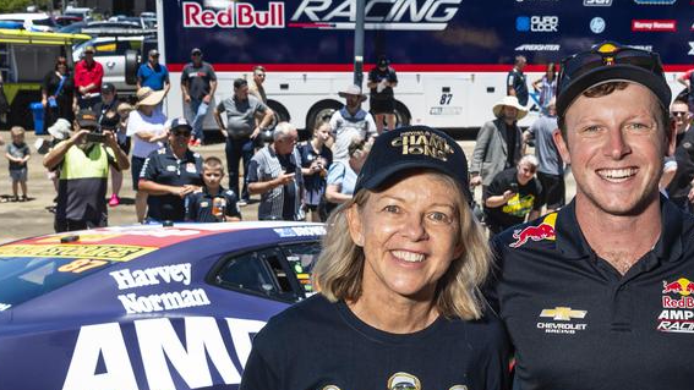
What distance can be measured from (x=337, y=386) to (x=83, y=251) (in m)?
2.41

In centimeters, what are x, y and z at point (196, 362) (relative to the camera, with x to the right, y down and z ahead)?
(-58, 65, 379)

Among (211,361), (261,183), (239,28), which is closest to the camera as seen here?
(211,361)

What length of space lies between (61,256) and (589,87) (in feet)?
8.63

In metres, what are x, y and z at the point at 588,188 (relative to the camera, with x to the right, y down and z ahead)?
(0.60, -0.02, 2.32)

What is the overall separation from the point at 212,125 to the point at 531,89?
222 inches

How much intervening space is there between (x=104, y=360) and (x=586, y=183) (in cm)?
208

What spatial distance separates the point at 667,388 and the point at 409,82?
1479cm

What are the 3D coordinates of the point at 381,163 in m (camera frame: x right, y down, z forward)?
(0.08, -0.08, 2.24)

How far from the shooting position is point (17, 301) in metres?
3.75

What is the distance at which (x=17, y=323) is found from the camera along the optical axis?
3585mm

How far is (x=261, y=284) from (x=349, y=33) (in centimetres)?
1241

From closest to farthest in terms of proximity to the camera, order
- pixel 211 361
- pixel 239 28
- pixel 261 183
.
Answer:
1. pixel 211 361
2. pixel 261 183
3. pixel 239 28

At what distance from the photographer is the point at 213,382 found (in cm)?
377

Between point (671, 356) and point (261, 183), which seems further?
point (261, 183)

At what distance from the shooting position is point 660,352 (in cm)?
215

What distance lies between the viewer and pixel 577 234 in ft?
7.63

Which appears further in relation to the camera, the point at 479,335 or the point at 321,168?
the point at 321,168

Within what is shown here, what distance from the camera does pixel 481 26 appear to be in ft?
54.1

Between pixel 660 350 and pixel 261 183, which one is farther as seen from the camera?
pixel 261 183

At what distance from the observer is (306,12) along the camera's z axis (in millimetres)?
15957

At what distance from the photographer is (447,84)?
55.2 feet

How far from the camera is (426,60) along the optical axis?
16633 millimetres
